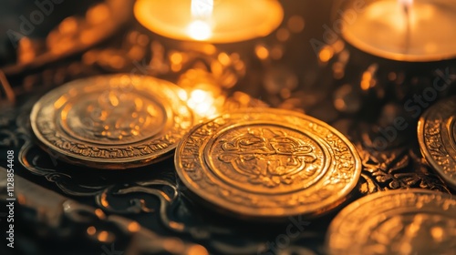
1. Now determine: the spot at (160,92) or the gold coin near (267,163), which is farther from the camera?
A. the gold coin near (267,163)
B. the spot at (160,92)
B.
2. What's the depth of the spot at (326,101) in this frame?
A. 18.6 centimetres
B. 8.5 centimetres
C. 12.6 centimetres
A.
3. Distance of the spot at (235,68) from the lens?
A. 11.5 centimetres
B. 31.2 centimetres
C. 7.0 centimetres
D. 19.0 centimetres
D.
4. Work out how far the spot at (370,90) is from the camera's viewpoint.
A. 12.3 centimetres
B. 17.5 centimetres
B.
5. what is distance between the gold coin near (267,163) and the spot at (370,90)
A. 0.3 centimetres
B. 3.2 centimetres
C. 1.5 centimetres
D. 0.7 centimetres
B.
